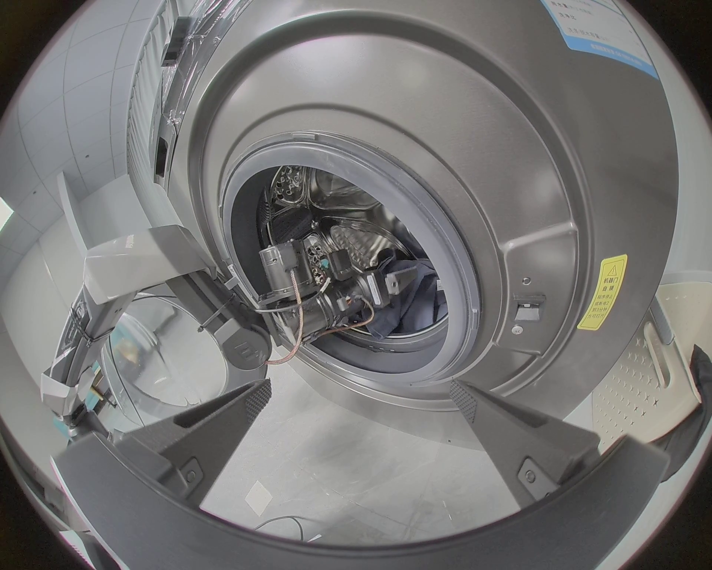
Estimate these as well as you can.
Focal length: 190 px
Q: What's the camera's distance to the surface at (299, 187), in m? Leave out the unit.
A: 0.463
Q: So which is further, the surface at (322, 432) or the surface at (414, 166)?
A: surface at (322, 432)
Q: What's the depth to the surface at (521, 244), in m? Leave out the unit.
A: 0.083
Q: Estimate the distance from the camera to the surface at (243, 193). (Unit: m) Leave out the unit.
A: 0.173
